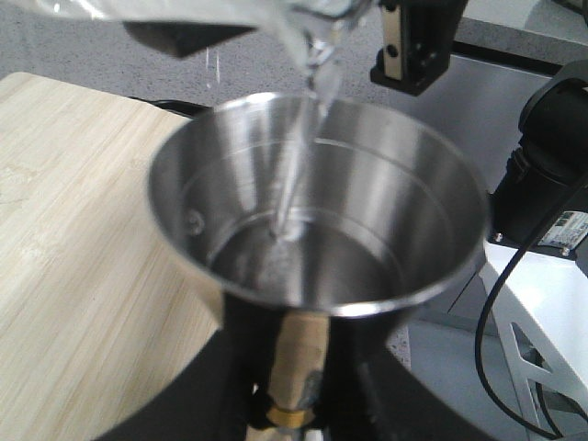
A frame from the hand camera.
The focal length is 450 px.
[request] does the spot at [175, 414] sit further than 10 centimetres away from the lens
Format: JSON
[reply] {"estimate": false}
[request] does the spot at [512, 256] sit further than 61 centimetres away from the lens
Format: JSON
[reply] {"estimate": false}
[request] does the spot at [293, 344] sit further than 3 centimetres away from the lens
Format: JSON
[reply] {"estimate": true}
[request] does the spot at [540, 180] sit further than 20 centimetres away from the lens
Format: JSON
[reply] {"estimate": true}
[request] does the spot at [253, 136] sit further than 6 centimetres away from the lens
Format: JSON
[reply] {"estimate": true}
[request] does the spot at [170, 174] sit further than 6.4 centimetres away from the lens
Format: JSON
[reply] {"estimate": true}
